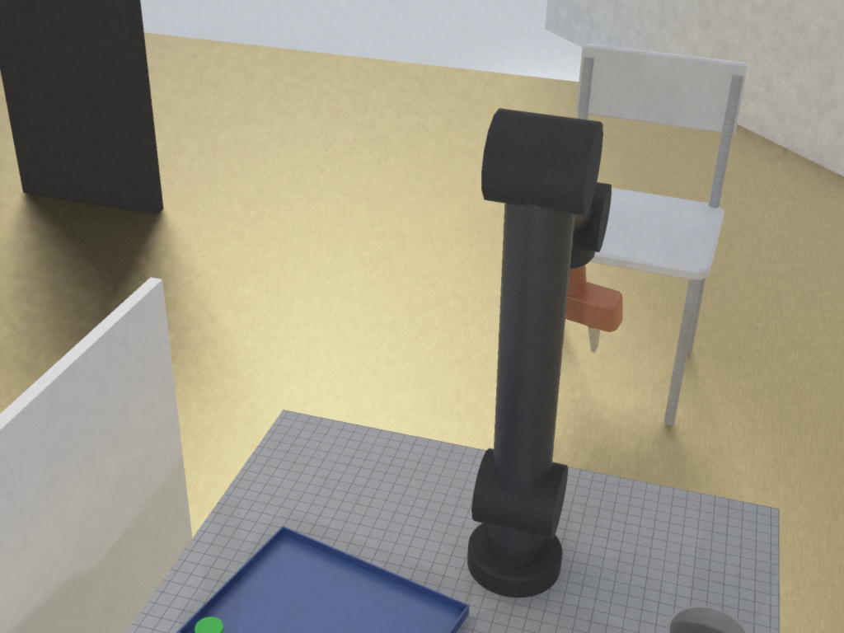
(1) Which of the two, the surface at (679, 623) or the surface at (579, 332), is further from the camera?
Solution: surface at (579, 332)
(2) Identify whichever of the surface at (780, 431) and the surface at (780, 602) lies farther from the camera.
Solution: surface at (780, 431)
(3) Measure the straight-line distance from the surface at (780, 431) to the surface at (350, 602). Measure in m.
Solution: 1.75
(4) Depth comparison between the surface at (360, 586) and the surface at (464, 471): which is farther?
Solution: surface at (464, 471)
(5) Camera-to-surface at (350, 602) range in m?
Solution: 1.29
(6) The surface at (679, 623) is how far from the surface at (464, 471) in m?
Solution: 0.43
